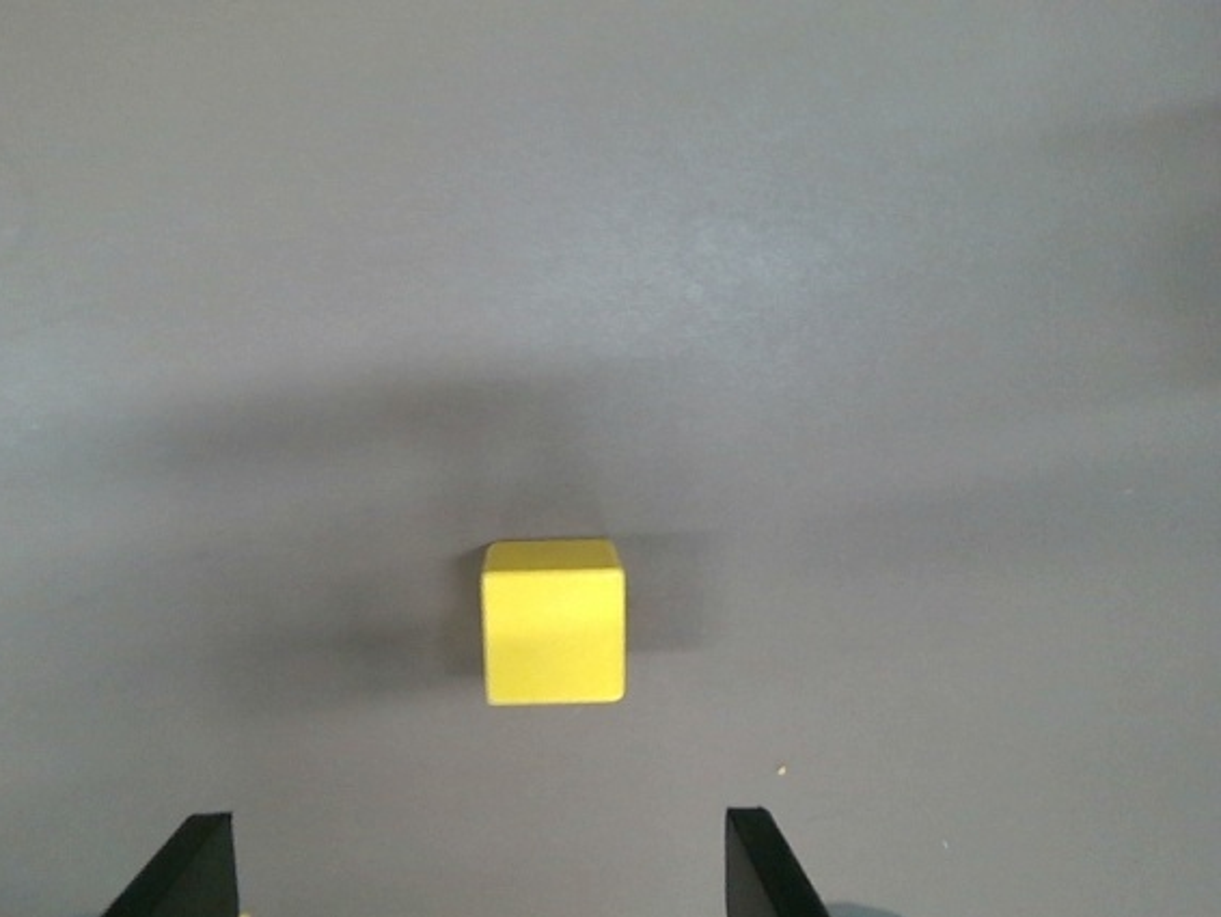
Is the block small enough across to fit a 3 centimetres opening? No.
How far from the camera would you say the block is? 29.3 centimetres.
